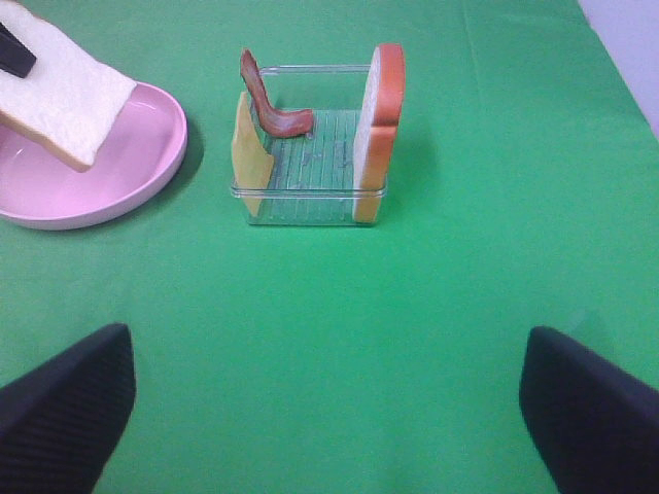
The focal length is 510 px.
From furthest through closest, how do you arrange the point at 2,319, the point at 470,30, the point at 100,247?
1. the point at 470,30
2. the point at 100,247
3. the point at 2,319

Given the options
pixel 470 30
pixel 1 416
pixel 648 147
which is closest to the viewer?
pixel 1 416

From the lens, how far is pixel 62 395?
0.292 ft

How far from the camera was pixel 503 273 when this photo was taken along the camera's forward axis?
1.372ft

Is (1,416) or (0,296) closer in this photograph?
(1,416)

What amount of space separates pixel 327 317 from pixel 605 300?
21.3cm

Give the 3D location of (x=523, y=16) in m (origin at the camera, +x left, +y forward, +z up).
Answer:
(-0.250, 0.671, 0.273)

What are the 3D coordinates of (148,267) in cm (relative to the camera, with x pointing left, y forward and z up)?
(15.5, 44.3, -3.3)

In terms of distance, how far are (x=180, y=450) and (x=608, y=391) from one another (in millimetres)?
315

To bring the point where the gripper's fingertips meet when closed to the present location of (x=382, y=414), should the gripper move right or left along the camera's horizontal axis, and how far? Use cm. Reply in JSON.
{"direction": "right", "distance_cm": 3.6}

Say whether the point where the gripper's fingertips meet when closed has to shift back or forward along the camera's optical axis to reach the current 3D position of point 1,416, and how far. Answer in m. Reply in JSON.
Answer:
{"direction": "back", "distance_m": 0.041}

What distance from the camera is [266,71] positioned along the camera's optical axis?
1.803ft

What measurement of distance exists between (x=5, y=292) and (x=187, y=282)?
152 mm

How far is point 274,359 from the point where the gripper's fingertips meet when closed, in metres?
0.272

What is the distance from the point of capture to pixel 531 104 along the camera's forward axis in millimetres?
554

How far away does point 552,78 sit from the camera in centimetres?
58.2

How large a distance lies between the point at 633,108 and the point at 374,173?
31.7 centimetres

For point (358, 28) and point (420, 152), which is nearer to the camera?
point (420, 152)

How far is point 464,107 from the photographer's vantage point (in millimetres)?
558

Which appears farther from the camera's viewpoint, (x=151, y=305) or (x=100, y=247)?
(x=100, y=247)

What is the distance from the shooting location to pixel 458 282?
41.5 cm

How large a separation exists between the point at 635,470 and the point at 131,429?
1.124 ft

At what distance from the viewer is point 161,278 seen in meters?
0.435

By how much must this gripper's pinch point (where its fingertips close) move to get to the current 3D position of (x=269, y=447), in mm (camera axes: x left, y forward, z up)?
(40, 220, -113)

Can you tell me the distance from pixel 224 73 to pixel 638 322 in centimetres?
50.1

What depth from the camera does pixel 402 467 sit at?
328 mm

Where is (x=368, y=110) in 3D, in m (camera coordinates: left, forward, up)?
(-0.031, 0.408, 0.093)
